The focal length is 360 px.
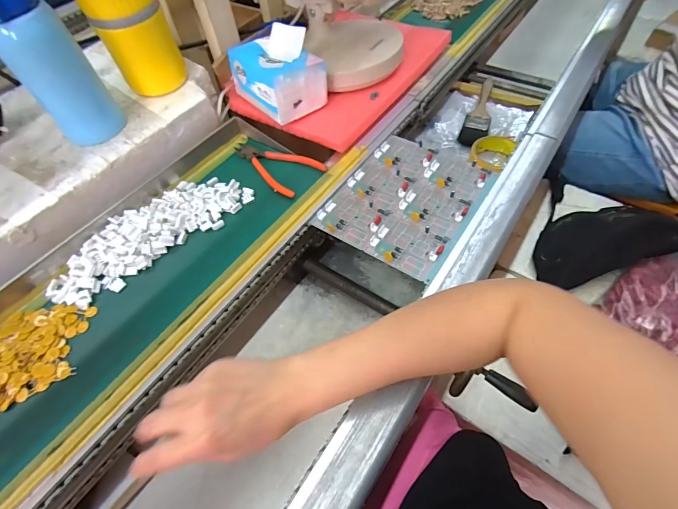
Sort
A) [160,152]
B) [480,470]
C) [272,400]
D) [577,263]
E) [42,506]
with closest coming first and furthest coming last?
[272,400], [42,506], [480,470], [160,152], [577,263]

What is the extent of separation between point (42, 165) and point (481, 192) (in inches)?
23.19

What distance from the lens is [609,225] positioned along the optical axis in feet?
2.00

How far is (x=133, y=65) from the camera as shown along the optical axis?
0.49 m

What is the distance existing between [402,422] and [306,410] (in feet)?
0.33

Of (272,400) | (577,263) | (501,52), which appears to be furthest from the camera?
(501,52)

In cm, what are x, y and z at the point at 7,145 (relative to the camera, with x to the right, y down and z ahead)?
(-45.7, -15.0, 49.2)

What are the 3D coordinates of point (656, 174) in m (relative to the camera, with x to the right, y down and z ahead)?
(0.627, -0.158, 0.702)

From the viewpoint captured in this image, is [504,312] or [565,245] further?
[565,245]

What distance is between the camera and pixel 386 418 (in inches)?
12.87

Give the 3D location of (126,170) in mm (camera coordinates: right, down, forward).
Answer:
(-294, -116, 493)

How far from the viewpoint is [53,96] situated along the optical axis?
1.415 feet

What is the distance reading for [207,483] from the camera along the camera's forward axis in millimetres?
401

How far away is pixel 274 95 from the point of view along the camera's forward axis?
490mm

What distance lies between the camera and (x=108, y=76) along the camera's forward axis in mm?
572

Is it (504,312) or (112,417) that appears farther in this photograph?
(112,417)

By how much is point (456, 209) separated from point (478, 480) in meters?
0.33

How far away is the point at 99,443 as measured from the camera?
1.121ft

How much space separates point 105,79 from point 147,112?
0.12m

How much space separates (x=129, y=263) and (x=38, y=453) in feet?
0.66

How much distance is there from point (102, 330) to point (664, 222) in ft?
2.85

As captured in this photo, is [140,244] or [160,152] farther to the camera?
[160,152]

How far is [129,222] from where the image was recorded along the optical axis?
0.45 meters
